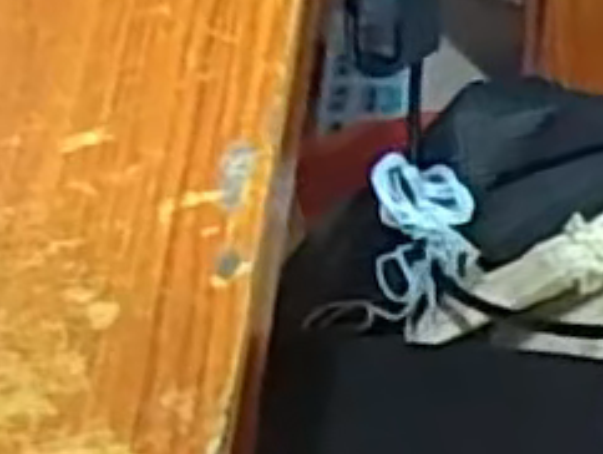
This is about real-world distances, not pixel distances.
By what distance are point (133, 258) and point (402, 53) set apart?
0.203m

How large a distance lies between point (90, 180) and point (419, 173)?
27.0 centimetres

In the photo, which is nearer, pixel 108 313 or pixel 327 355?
pixel 108 313

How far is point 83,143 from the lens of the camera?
375 millimetres

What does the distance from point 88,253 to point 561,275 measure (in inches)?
12.61

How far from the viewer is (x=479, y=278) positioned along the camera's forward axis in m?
0.624

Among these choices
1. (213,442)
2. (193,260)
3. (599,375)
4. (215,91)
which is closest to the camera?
(213,442)

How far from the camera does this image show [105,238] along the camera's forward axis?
0.353 meters

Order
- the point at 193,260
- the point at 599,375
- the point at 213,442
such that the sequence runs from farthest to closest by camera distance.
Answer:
1. the point at 599,375
2. the point at 193,260
3. the point at 213,442

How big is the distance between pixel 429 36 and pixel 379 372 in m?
0.122

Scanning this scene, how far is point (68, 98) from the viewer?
38.6cm

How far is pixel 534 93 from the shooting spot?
0.637m

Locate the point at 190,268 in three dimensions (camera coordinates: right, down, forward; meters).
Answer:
(-0.026, 0.010, 0.347)

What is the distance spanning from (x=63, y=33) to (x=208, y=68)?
0.044 metres

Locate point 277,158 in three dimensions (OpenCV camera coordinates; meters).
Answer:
(-0.006, -0.017, 0.365)

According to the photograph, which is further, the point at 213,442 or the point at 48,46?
the point at 48,46

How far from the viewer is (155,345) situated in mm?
331

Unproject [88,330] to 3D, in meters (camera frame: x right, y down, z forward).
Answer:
(-0.048, 0.023, 0.336)

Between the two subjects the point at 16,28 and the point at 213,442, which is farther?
the point at 16,28

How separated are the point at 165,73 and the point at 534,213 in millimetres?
297

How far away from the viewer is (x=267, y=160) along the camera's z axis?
1.195 ft

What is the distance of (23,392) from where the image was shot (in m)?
0.326

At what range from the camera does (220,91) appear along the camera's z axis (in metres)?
0.383
